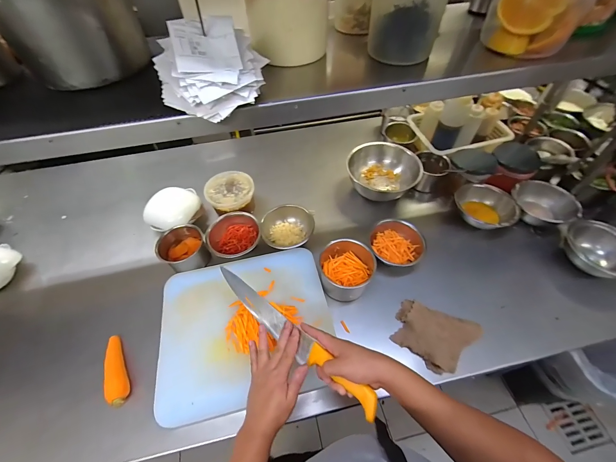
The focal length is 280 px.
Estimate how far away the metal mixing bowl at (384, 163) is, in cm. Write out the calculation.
Edge pixels: (347, 171), (423, 171)
Actual size ≈ 25.0 cm
Size in pixels = 423 − 347 = 76 px
Distance = focal length × actual size ÷ size in pixels = 280 × 25.0 ÷ 76 = 92.1 cm
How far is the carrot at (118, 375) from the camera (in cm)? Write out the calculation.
Edge pixels: (117, 335), (117, 406)
Actual size ≈ 15.6 cm
Size in pixels = 406 − 335 = 71 px
Distance = focal length × actual size ÷ size in pixels = 280 × 15.6 ÷ 71 = 61.5 cm
